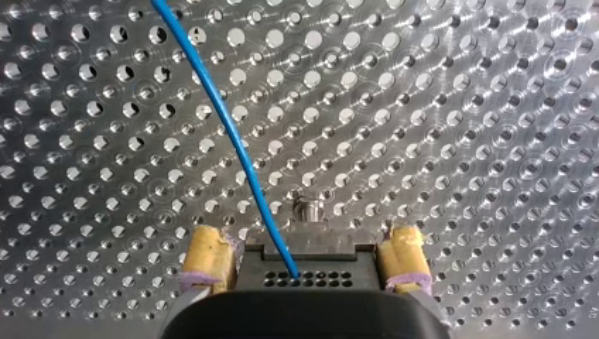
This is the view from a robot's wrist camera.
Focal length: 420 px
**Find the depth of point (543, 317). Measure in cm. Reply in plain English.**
Measured from the camera, point (543, 317) is 30.2cm away.

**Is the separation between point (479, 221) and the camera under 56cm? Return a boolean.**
true

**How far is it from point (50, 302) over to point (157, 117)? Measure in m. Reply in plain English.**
Measured point to point, point (50, 302) and point (157, 117) are 0.165m apart.

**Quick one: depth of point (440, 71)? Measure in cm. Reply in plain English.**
Point (440, 71) has a depth from the camera of 22.6cm.

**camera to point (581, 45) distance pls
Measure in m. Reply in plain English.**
The distance from the camera to point (581, 45) is 0.220m.

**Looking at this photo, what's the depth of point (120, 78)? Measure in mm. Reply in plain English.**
The depth of point (120, 78) is 229mm.

